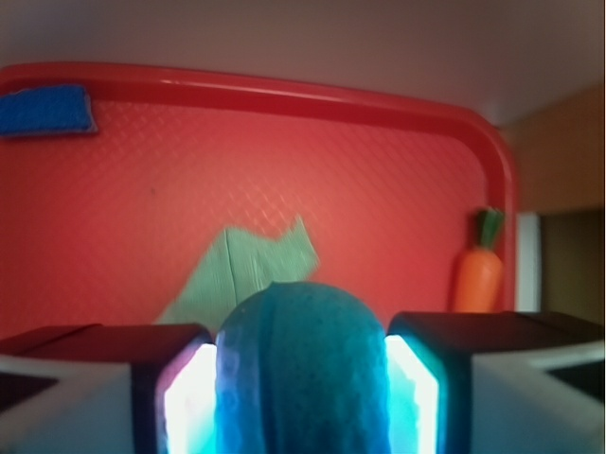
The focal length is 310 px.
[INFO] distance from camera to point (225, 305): 192 mm
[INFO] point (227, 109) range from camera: 213 mm
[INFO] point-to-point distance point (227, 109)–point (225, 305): 132 mm
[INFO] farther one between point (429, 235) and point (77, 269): Point (429, 235)
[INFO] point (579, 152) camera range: 189 mm
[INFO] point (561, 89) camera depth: 196 mm
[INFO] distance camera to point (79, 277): 197 mm
